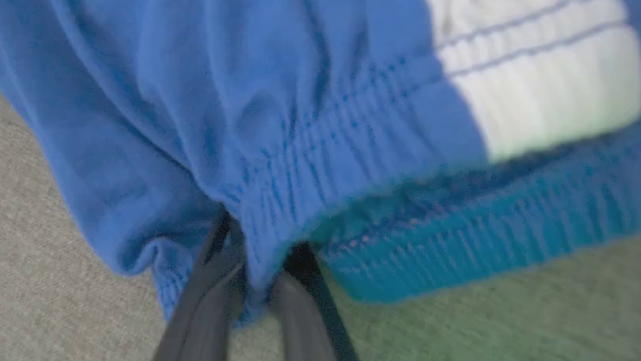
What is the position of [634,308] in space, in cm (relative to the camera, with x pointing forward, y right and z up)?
(7.8, 5.8, -2.4)

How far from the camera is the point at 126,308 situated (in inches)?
3.73

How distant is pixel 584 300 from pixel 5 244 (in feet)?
0.490

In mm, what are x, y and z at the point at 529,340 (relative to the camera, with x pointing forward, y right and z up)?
(80, 40, -31)

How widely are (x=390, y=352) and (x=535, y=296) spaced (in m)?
0.030

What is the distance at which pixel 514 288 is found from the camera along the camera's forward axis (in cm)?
8.1

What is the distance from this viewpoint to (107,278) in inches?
3.79

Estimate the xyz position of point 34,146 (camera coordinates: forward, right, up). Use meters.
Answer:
(0.105, -0.087, 0.011)

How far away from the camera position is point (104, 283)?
96 millimetres

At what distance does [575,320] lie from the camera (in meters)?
0.079

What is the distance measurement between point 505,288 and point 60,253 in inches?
4.43

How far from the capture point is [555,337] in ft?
0.259

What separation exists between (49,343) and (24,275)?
0.022 m

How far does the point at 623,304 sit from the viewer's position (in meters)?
0.078

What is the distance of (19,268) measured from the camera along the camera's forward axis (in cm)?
10.3

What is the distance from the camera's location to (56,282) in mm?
100
